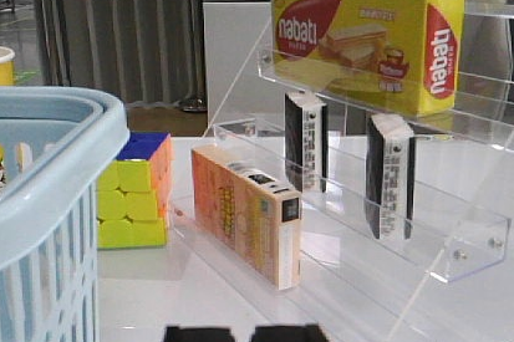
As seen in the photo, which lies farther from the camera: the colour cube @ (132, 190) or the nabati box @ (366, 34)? the colour cube
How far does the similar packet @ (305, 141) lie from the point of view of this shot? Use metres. 0.486 metres
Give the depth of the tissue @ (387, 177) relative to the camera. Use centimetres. 40.4 centimetres
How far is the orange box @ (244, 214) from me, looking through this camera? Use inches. 20.4 inches
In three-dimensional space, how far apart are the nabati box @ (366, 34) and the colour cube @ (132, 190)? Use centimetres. 24.2 centimetres
